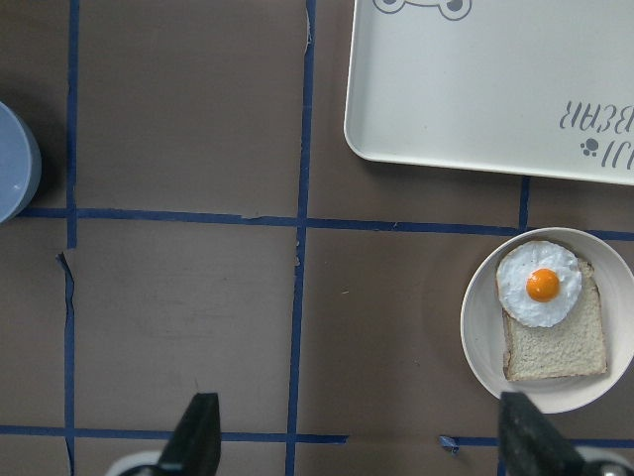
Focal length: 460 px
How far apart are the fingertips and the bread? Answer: The bread sits 43cm from the gripper's fingertips.
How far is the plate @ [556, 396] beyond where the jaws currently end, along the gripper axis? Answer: In the gripper's forward direction, the gap from the tips to the plate @ [556, 396] measures 33cm.
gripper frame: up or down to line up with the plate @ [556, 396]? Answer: For pointing at the plate @ [556, 396], the required vertical shift in the gripper's own frame is down.
